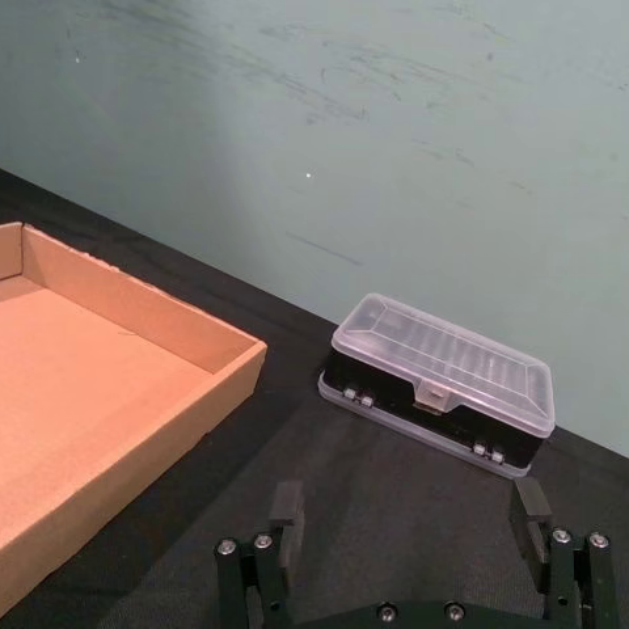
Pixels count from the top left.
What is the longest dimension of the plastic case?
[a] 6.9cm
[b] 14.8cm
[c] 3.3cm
b

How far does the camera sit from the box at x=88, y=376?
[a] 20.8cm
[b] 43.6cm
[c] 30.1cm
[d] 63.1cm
c

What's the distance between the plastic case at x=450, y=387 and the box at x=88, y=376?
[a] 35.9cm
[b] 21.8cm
b

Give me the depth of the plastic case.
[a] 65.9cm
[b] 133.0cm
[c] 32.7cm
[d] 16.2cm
c

